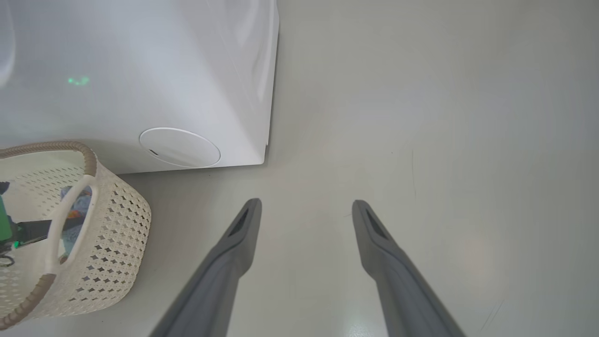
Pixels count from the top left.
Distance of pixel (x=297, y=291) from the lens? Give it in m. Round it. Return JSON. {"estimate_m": 0.27}
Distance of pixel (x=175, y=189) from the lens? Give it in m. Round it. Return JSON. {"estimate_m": 0.38}
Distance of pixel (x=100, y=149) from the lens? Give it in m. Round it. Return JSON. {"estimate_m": 0.32}
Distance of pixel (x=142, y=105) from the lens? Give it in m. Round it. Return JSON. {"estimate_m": 0.24}
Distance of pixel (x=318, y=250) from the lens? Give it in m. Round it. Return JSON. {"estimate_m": 0.29}
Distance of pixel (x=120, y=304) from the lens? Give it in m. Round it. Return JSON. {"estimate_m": 0.31}
